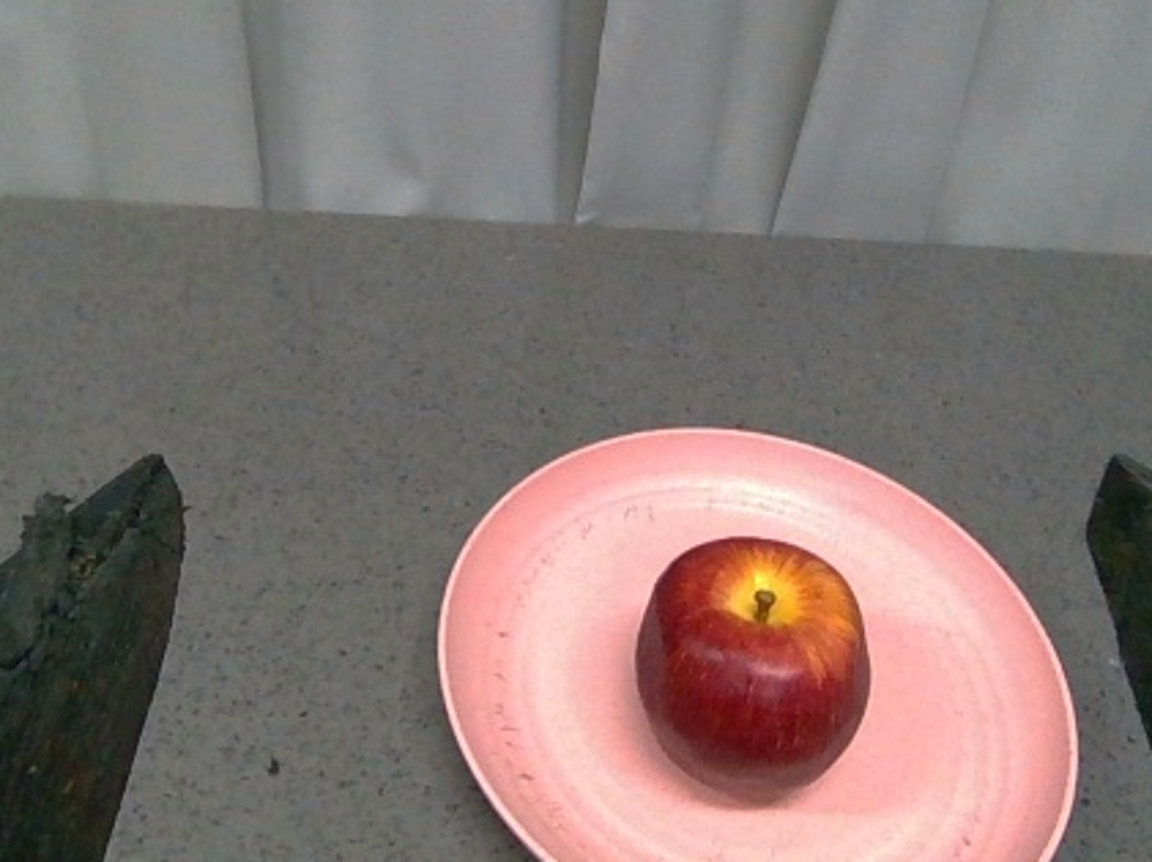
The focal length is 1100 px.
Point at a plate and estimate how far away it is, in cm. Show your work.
Location: (964, 770)
Edge pixels: (441, 680), (1065, 680)
Span in the image = 1065 − 441 = 624 px
Physical span ≈ 22.7 cm
Depth = focal length × physical span / span in the image = 1100 × 22.7 / 624 = 40.0 cm
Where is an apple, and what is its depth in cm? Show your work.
Location: (753, 660)
Edge pixels: (752, 537), (752, 797)
Span in the image = 797 − 537 = 260 px
Physical span ≈ 8.3 cm
Depth = focal length × physical span / span in the image = 1100 × 8.3 / 260 = 35.1 cm
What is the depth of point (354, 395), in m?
0.553
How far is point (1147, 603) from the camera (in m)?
0.090
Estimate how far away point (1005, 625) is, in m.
0.422
